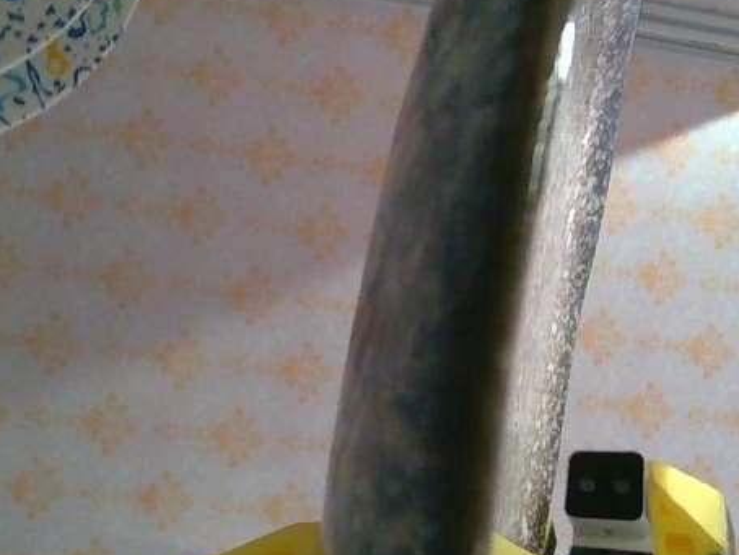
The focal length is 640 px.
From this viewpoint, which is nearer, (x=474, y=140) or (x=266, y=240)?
(x=474, y=140)

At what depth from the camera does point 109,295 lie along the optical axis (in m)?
0.625

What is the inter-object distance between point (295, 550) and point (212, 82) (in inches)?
24.91

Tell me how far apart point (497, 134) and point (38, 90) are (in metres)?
0.235

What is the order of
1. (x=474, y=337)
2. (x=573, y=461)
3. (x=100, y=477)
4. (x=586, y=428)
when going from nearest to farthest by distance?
(x=474, y=337) → (x=573, y=461) → (x=100, y=477) → (x=586, y=428)

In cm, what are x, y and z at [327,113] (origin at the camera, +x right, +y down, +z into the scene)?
(-4.2, -16.7, 66.3)

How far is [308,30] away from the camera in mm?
665

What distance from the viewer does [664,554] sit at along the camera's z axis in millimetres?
239

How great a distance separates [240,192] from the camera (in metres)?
0.647

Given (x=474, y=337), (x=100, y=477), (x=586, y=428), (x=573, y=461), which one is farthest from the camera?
(x=586, y=428)

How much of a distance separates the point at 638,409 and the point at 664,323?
9.7 cm

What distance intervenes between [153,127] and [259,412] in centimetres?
30.2

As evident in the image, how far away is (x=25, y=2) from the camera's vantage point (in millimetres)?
224

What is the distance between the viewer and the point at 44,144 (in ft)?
2.053

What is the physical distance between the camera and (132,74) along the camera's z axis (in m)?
0.641

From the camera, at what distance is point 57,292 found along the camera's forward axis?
618 mm

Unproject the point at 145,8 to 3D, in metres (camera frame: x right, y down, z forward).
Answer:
(-0.222, -0.265, 0.646)

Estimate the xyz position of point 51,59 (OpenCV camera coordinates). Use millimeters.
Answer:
(-124, -84, 252)

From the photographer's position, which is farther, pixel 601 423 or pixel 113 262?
pixel 601 423

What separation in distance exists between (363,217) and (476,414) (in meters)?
0.604

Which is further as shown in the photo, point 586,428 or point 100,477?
point 586,428

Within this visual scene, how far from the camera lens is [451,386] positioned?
0.063 meters

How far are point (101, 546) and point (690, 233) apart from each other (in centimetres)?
69.0
